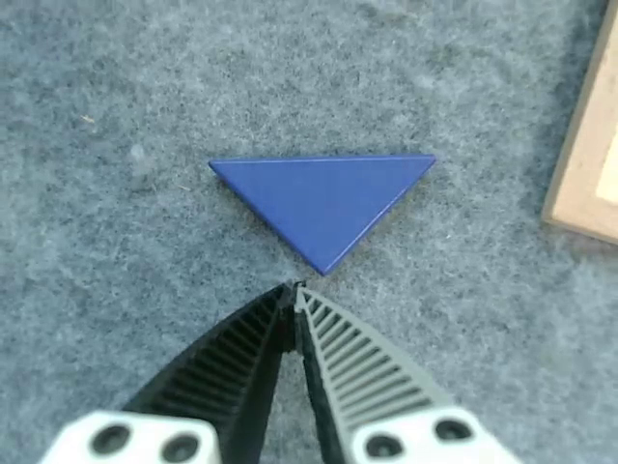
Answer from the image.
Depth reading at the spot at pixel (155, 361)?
The spot at pixel (155, 361) sits about 12.8 centimeters away.
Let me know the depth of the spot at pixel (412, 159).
That's 11.9 centimeters.
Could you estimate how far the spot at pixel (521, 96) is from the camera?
That's 12.5 centimeters.
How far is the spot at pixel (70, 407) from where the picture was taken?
Depth: 12.8 centimeters.
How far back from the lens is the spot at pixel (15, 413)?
It's roughly 12.9 centimeters from the lens.
